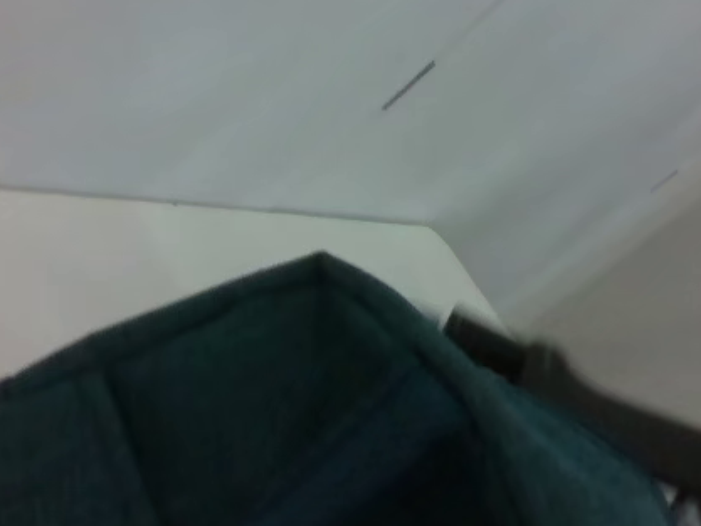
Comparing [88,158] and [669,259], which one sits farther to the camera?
[669,259]

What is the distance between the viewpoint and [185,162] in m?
0.551

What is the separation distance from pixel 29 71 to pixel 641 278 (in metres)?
1.243

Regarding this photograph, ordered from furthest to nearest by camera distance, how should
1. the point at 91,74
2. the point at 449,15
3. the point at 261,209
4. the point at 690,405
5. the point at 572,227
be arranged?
the point at 690,405
the point at 572,227
the point at 261,209
the point at 449,15
the point at 91,74

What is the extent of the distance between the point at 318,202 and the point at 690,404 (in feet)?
3.156

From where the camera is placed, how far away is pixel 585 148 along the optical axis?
0.940 m

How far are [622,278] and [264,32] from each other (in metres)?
1.151

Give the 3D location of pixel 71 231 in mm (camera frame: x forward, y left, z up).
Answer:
(498, 136, 16)

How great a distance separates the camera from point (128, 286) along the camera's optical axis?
50.5cm

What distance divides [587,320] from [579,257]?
199 millimetres

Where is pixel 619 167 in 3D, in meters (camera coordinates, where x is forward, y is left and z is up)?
(1.069, -0.280, 0.100)

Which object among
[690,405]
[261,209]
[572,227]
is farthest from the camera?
[690,405]

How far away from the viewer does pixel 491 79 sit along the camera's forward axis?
675 millimetres

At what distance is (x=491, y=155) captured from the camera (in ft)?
2.687

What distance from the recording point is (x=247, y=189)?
627 millimetres

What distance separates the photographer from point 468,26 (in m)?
0.584

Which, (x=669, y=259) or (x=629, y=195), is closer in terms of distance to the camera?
(x=629, y=195)

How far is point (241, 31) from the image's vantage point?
46.4cm

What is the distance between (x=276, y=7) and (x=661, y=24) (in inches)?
15.55

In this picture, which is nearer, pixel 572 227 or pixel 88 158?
pixel 88 158

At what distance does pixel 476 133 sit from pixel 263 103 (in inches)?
10.06

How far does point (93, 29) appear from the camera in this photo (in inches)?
16.05

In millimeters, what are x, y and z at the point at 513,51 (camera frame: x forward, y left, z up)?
(652, -104, 135)
